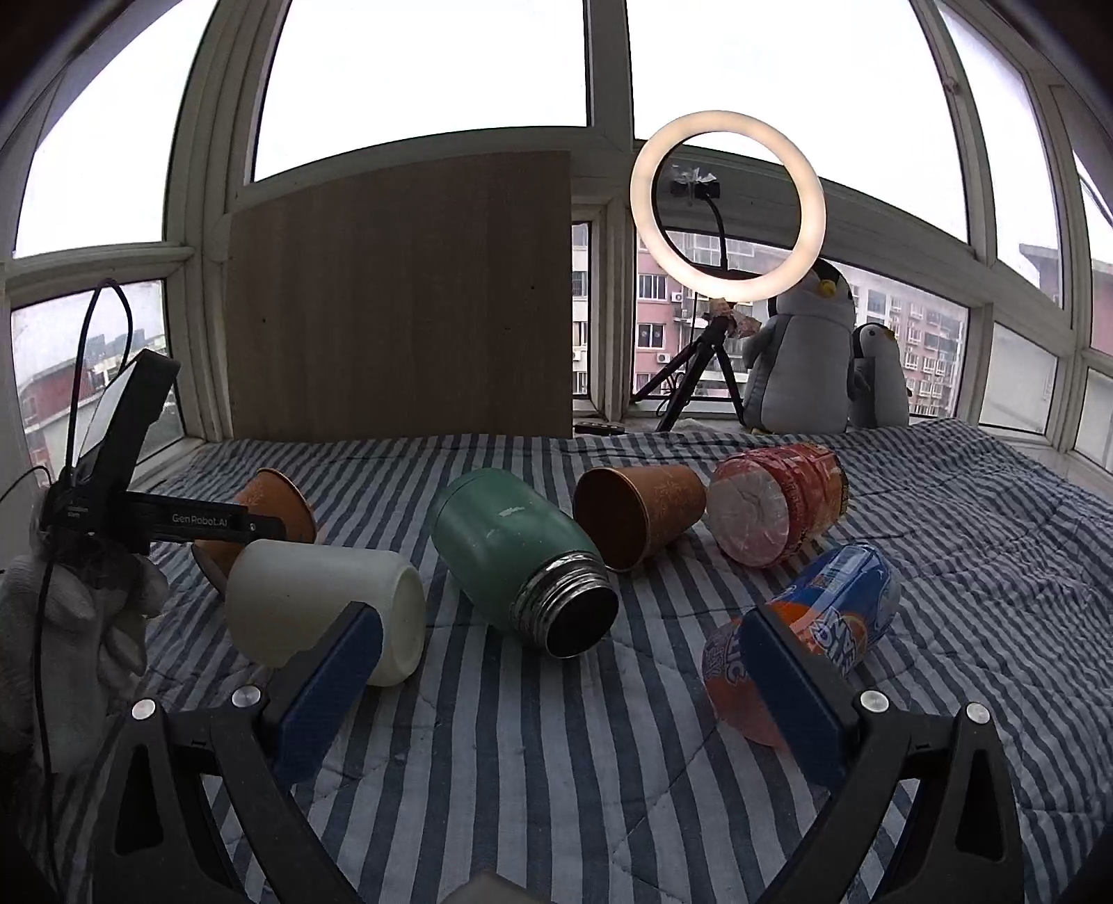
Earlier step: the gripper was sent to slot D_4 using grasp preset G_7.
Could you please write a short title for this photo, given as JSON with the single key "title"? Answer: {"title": "Cups and Bottles on a Striped Cloth by the Windows"}
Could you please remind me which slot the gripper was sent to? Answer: Slot D_4
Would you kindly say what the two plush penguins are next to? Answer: The two plush penguins are next to the tripod, in front of the window.
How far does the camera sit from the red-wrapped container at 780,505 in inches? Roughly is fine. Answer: 10
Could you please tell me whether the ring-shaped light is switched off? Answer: No, the ring-shaped light is glowing.
